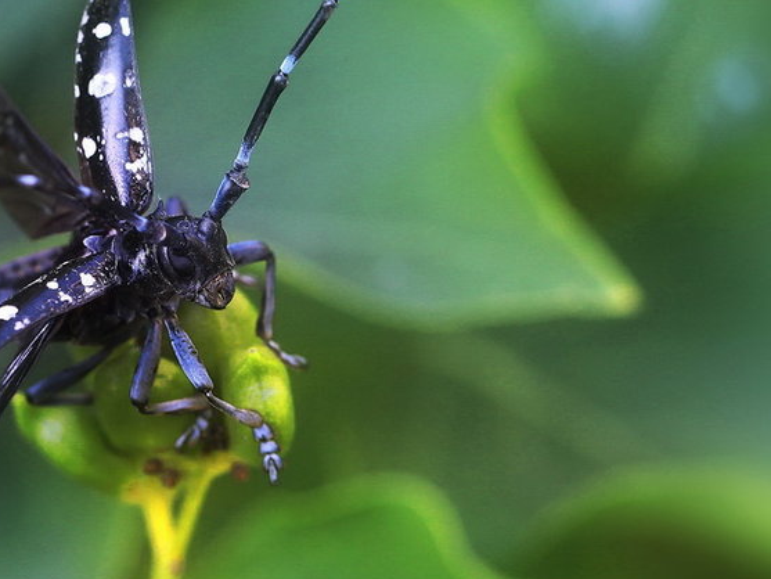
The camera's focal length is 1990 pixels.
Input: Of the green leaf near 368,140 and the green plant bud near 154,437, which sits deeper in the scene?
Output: the green leaf
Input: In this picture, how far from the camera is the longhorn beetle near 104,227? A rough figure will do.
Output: 0.14 m
